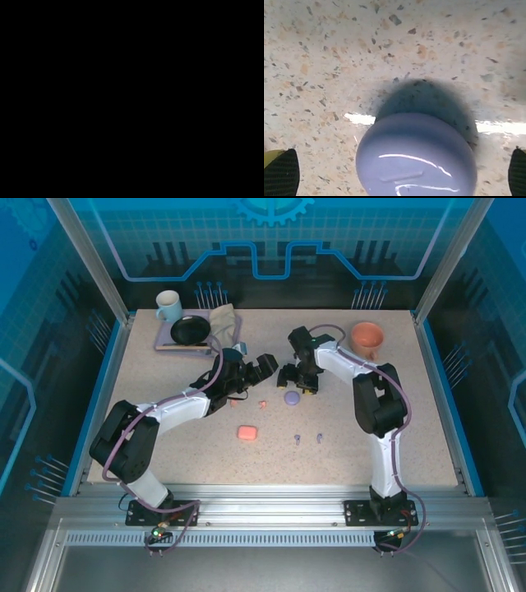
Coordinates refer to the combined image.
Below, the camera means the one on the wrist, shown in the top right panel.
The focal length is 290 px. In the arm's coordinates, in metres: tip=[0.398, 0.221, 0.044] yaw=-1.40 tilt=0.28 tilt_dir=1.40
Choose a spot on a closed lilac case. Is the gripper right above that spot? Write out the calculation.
Closed lilac case: at (416, 167)
Where the gripper would land: (413, 134)
Offset right in the picture ~ 0.002 m
Offset up in the picture ~ -0.013 m
Picture right, in the arm's axes = (cos(yaw), sin(yaw)) = (cos(-1.40), sin(-1.40)) = (0.170, -0.985)
Picture up, in the arm's axes = (-sin(yaw), cos(yaw)) = (0.985, 0.170)
Move = offset right * picture right + offset up * picture up = 0.002 * (0.170, -0.985) + (-0.013) * (0.985, 0.170) = (-0.012, -0.004) m
New position = tip + move = (0.398, 0.221) + (-0.012, -0.004) = (0.386, 0.217) m
Length of the move = sqrt((-0.012)**2 + (-0.004)**2) = 0.013 m
Lined up (within 0.02 m)? 0.013 < 0.02, so yes
